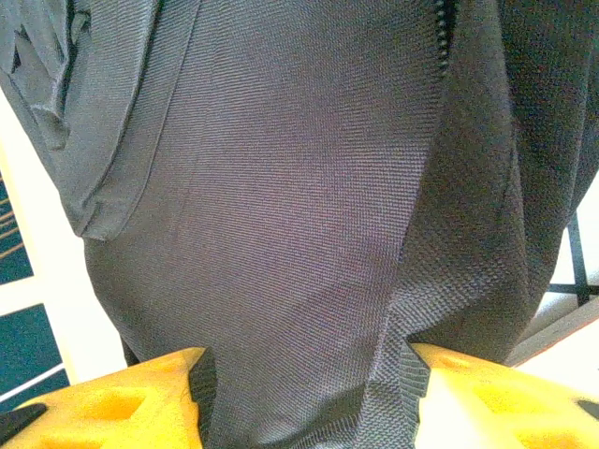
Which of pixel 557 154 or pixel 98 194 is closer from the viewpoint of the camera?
pixel 557 154

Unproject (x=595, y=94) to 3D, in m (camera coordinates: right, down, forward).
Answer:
(0.096, -0.043, 0.118)

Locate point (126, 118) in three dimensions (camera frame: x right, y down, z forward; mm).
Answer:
(-102, -65, 217)

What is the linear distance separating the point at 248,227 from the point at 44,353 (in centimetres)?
57.4

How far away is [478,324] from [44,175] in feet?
2.19

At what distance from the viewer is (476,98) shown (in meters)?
0.09

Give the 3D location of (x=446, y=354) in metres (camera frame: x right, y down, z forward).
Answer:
(0.033, 0.028, 0.082)

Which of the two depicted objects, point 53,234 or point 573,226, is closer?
point 573,226

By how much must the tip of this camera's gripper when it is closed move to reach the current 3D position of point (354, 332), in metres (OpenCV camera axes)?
(0.019, 0.006, 0.050)

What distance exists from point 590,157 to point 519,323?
6.6 centimetres

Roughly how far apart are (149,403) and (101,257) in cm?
22.7

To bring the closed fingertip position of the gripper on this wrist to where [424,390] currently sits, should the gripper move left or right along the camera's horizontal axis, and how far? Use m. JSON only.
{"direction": "right", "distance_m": 0.024}

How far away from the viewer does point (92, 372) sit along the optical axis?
604 millimetres

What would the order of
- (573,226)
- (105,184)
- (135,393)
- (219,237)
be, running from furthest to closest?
(105,184)
(219,237)
(573,226)
(135,393)

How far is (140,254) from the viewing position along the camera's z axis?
0.23 m

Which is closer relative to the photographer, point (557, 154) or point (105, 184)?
point (557, 154)

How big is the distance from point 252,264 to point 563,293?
13.2 centimetres

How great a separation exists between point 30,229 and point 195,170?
0.52 meters

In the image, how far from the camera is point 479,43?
89 millimetres

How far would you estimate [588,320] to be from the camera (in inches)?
5.01

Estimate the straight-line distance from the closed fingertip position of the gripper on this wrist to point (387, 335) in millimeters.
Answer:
22

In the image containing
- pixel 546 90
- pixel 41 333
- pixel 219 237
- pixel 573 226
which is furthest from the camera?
pixel 41 333

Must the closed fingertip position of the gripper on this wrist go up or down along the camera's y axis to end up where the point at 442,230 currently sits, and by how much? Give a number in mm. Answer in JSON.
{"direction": "up", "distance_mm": 34}

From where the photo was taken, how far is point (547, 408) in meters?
0.06

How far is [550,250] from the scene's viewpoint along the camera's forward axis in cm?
12.0

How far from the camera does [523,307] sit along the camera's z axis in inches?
4.03

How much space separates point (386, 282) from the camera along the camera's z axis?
0.453 ft
